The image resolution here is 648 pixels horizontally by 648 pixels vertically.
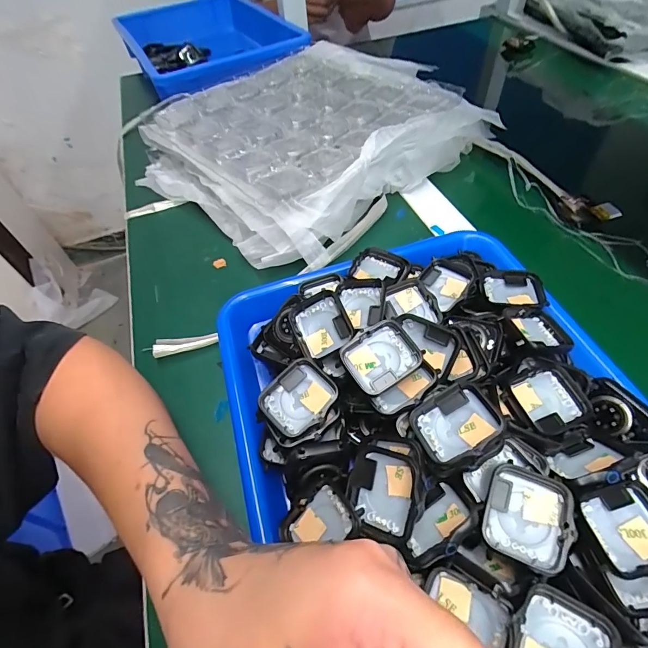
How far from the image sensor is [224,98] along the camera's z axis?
47.7 cm

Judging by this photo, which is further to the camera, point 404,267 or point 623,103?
point 623,103

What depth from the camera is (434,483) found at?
8.66 inches

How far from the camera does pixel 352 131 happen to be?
41.7 cm

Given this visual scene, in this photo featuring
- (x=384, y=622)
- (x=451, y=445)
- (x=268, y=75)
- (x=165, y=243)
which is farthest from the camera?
(x=268, y=75)

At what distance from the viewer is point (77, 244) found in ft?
4.881

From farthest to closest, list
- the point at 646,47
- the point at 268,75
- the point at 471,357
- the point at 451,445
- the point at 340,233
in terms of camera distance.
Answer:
the point at 646,47, the point at 268,75, the point at 340,233, the point at 471,357, the point at 451,445

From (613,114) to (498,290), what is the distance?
58.5 centimetres

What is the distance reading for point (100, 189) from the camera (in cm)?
134.2

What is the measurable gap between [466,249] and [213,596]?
0.309m

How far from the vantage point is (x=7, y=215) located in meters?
1.149

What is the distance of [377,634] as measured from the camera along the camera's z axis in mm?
109

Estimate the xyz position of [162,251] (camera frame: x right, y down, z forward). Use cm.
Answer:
(-18.2, -8.2, 43.8)

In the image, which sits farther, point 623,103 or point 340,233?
point 623,103

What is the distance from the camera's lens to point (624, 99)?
624 millimetres

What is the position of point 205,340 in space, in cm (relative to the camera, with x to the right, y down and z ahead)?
(-9.9, 1.3, 32.6)

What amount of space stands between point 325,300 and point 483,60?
82.1 centimetres

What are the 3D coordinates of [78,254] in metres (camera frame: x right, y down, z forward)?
(-0.955, -0.270, 1.514)

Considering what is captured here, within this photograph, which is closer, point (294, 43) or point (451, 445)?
point (451, 445)

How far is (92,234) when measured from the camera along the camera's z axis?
4.825ft

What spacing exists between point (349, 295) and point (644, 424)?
19.5 centimetres

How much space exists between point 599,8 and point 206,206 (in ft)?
2.174

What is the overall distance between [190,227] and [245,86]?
0.703 feet
